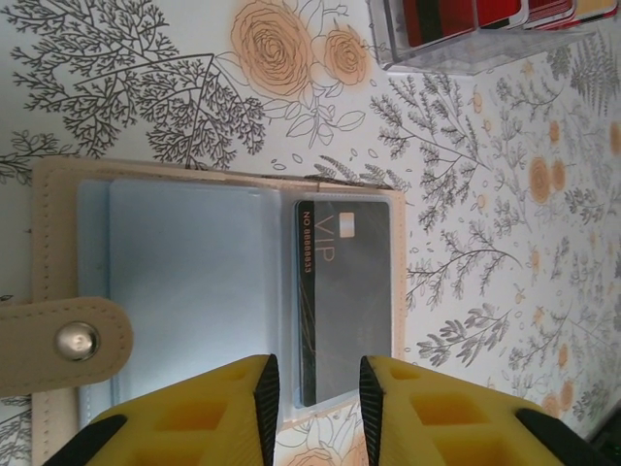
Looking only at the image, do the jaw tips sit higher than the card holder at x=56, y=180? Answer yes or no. No.
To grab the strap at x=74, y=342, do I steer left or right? Left.
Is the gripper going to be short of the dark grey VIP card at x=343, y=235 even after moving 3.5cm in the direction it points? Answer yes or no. Yes.
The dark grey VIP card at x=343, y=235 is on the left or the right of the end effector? Right.
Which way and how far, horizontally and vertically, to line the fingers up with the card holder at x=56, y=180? 7.9cm to the left; 3.7cm up.
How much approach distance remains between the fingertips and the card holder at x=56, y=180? About 3.9cm.
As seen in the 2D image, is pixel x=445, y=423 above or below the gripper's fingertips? Below.
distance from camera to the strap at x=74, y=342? About 9.1cm.
